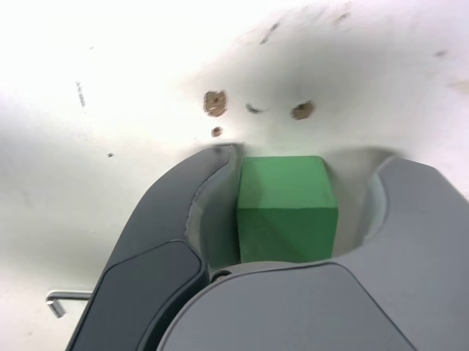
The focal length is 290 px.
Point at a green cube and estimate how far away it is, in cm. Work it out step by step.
Location: (287, 204)
Edge pixels: (237, 209), (337, 209)
Apparent size = 337 - 237 = 100 px
Real size ≈ 3.8 cm
Distance from the camera = focal length × real size / apparent size = 290 × 3.8 / 100 = 11.0 cm
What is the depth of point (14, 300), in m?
0.239
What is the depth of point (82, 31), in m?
0.118
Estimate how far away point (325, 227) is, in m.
0.113
